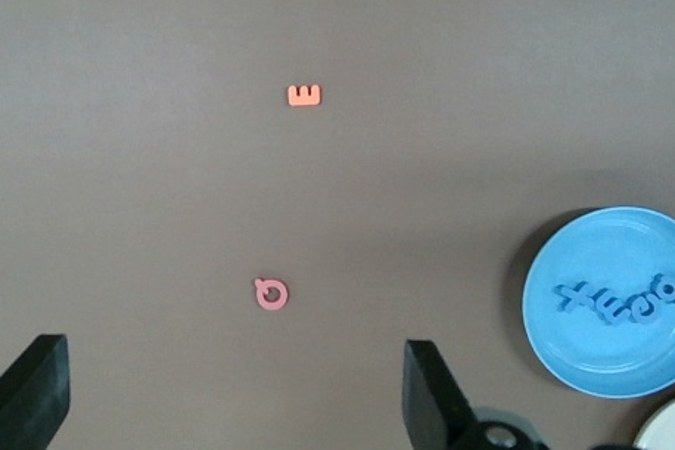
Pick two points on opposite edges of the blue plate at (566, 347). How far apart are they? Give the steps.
True size ≈ 19.8 cm
Edge pixels: (621, 207), (621, 397)
Apparent size = 397 − 207 = 190 px
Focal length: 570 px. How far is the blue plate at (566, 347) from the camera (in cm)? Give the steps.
Depth = focal length × true size / apparent size = 570 × 19.8 / 190 = 59.4 cm
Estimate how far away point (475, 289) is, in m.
0.604
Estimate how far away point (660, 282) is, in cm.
58.9
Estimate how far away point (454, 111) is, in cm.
59.3
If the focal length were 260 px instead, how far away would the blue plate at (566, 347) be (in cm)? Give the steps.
Depth = focal length × true size / apparent size = 260 × 19.8 / 190 = 27.1 cm
